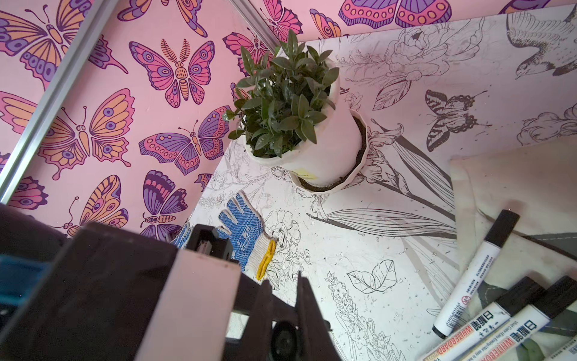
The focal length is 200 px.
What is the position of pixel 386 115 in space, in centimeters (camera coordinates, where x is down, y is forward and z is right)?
(-9.4, 34.1, 17.3)

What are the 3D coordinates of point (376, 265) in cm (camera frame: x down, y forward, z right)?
(11.4, 27.6, 12.7)

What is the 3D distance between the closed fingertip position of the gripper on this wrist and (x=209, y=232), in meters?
0.070

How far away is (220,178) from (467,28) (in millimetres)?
605

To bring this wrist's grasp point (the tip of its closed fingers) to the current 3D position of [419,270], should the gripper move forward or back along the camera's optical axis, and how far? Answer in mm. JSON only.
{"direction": "forward", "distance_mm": 151}

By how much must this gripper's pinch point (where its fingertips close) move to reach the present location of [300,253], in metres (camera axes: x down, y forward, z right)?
(0.076, 0.261, 0.032)

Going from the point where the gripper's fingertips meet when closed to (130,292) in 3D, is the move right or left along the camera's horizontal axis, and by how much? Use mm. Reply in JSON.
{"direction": "left", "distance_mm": 36}

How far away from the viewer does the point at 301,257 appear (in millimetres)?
352

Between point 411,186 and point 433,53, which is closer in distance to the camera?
point 411,186

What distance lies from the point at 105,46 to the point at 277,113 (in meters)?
0.526

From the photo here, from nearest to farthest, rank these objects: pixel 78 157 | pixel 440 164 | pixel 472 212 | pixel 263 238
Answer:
pixel 472 212 < pixel 440 164 < pixel 263 238 < pixel 78 157

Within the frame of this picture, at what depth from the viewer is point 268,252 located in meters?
0.387

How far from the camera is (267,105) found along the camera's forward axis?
23.4 centimetres

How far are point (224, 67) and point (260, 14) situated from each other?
0.611 ft

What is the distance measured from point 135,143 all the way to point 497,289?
2.489ft

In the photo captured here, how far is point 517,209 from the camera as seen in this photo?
20.7 cm

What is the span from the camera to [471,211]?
0.747ft

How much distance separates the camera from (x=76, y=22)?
444 millimetres

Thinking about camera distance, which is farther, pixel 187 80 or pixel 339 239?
pixel 187 80

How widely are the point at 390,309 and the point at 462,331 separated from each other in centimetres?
6.9

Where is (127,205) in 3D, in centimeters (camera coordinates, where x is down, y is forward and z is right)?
(8.6, 62.2, -47.6)

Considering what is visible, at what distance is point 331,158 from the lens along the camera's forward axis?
11.63 inches

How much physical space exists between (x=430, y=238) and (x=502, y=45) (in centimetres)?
26.1

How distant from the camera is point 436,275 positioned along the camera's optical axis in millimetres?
234

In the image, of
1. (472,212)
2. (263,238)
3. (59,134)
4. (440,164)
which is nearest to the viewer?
(472,212)

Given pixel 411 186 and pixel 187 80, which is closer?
pixel 411 186

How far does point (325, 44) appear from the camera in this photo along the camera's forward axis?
51.5 cm
